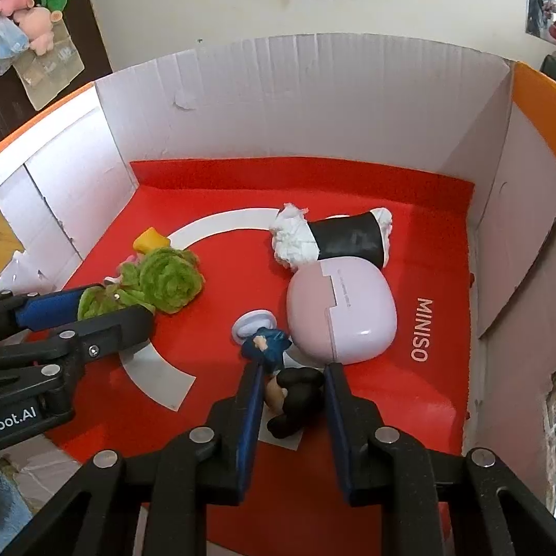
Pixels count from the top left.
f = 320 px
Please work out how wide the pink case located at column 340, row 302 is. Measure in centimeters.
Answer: 4.4 cm
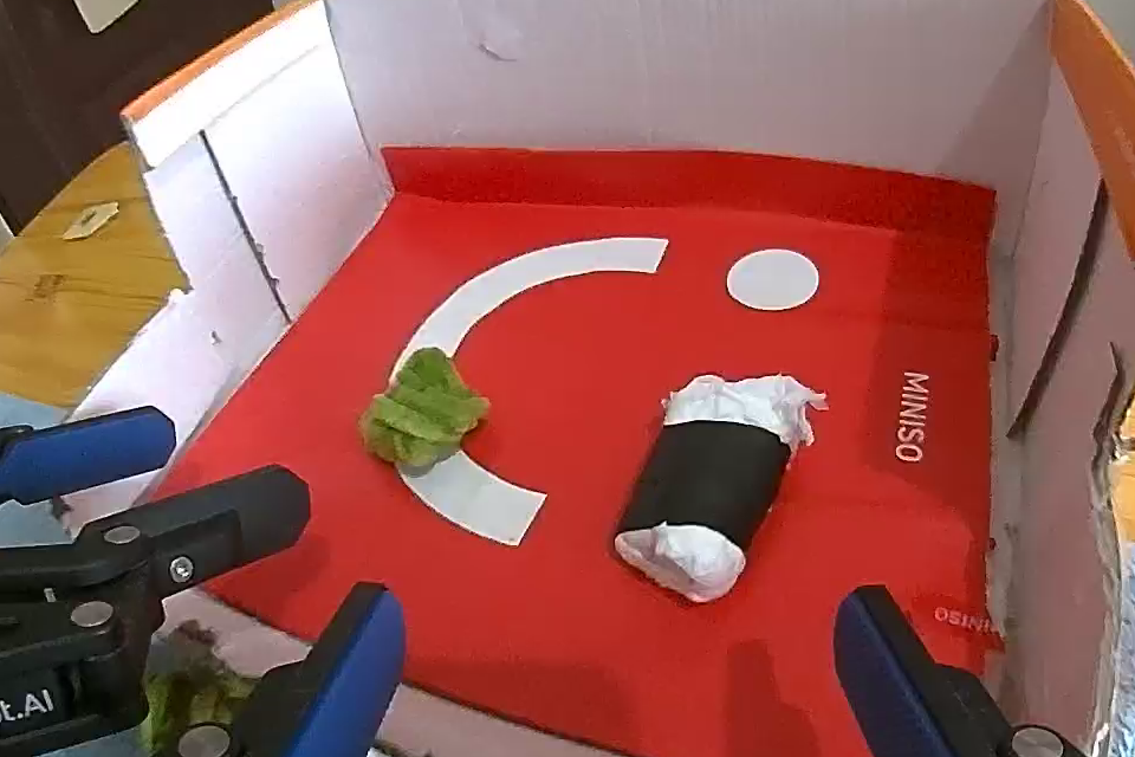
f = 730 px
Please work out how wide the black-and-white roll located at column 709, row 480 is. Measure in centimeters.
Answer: 3.3 cm
